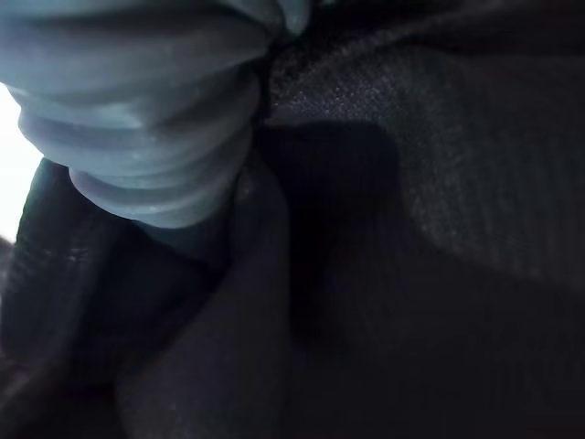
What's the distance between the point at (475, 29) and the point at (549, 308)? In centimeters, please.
6.9
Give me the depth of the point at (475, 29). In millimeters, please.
68
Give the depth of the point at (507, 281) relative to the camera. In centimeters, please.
7.1
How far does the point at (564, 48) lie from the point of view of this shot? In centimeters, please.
6.7
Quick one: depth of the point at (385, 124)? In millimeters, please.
72
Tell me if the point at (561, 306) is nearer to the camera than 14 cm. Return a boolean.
True
